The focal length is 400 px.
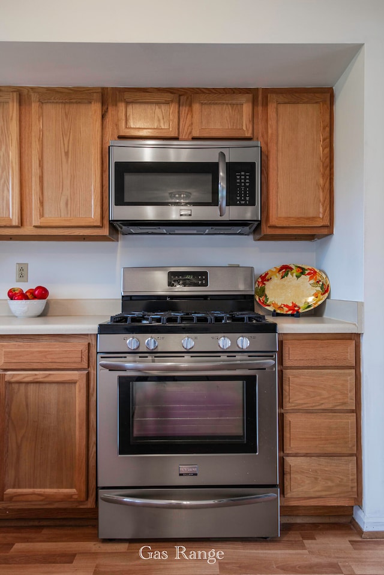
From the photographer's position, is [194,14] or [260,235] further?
[260,235]

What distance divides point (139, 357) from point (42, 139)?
1.27 meters

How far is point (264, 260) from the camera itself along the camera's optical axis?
2.42 meters

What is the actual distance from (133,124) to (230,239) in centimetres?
84

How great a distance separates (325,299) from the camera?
88.7 inches

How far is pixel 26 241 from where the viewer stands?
7.83 feet

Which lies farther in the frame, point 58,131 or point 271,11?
point 58,131

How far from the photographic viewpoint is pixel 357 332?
1.82 meters

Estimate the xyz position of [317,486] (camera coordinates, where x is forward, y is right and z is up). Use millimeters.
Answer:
(1797, 562, -889)

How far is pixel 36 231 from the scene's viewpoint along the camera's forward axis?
2.12 meters

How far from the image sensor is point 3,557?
5.32 ft

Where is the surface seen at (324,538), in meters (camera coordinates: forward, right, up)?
(1.75, 0.58, -1.09)

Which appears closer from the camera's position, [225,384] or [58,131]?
[225,384]

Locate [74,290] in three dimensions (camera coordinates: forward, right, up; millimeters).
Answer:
(2396, -703, -20)

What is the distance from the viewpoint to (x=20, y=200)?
6.93 ft

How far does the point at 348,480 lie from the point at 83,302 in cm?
166

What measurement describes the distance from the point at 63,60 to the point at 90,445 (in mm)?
1782

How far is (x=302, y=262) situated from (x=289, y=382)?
0.88 metres

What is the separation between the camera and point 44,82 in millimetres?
2094

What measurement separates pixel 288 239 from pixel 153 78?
3.74 feet

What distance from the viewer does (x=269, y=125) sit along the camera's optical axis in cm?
213
